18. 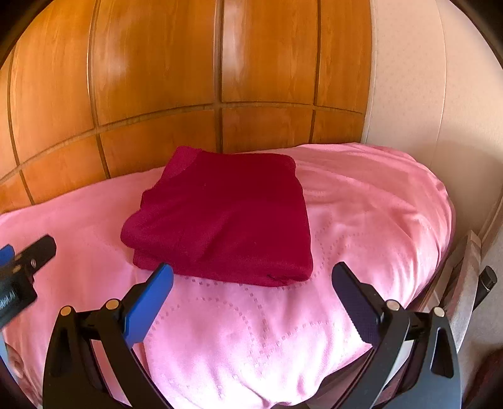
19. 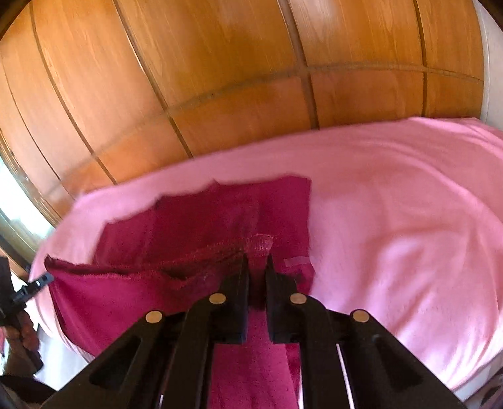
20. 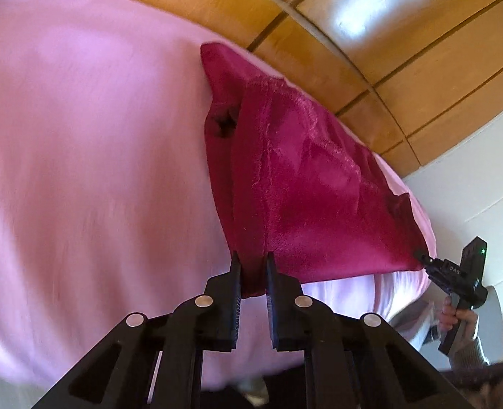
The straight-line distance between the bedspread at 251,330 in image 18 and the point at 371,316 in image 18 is twelve centimetres.
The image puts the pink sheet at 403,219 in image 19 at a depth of twenty-two centimetres.
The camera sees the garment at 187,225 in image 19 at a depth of thirty-two centimetres.
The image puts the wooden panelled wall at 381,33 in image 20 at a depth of forty-one centimetres.
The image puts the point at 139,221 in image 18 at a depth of seventeen centimetres.
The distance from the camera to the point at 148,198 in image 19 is forty-nine centimetres.
